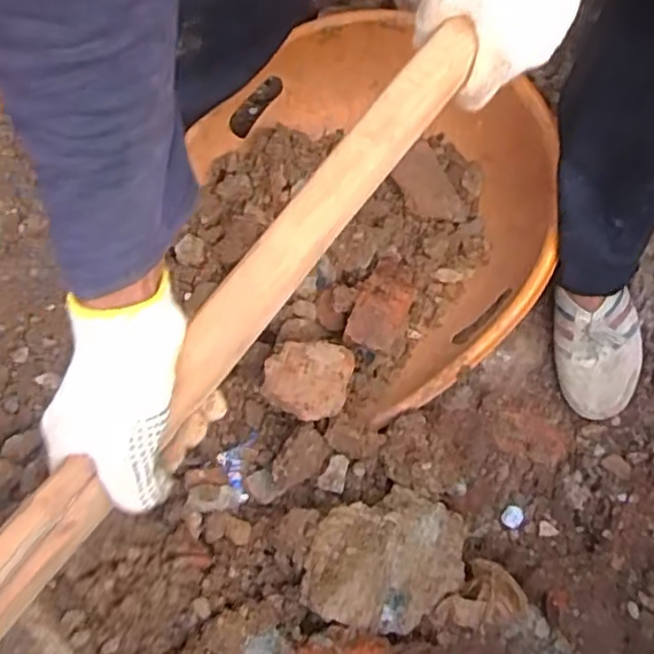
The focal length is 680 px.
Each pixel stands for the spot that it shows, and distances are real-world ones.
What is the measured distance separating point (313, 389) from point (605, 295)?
34.7 cm

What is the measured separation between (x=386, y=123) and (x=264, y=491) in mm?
415

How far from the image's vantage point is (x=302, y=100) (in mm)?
857

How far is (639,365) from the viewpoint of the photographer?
2.597ft

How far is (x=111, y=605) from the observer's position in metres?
0.587

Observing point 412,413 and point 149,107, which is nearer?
point 149,107

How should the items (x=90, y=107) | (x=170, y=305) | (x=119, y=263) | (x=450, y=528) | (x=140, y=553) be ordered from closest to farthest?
1. (x=90, y=107)
2. (x=119, y=263)
3. (x=170, y=305)
4. (x=140, y=553)
5. (x=450, y=528)

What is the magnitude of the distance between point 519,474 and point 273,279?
20.50 inches

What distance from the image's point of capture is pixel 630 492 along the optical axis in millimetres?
775

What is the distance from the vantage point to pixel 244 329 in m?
0.420

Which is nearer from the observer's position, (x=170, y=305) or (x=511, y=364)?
(x=170, y=305)

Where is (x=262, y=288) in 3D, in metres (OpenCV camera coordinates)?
(-0.040, -0.024, 0.421)

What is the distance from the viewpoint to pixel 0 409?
0.788 m

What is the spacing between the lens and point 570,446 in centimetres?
81.7

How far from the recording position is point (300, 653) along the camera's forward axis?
601 mm

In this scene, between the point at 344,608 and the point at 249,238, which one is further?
the point at 249,238

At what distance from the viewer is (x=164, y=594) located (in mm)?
589

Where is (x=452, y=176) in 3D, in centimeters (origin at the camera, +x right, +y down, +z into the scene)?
(16.0, -19.2, 87.1)

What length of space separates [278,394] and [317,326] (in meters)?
0.108

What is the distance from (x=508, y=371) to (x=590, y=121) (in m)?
0.329

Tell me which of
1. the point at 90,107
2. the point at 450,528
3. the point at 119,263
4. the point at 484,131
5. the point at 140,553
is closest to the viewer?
the point at 90,107

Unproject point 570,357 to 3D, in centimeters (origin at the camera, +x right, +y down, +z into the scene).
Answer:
(28.0, 3.5, 78.7)

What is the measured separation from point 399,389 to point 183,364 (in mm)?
393
